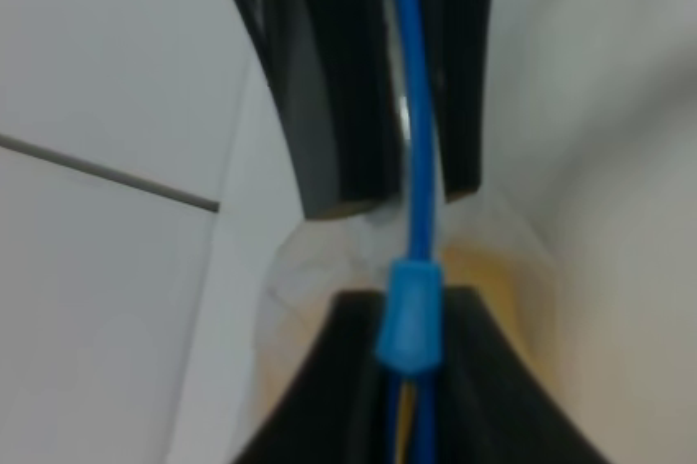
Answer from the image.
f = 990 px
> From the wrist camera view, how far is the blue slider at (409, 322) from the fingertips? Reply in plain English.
The Euclidean distance from the gripper fingertips to the blue slider at (409, 322) is 0.8 in.
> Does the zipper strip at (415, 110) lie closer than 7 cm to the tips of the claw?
Yes
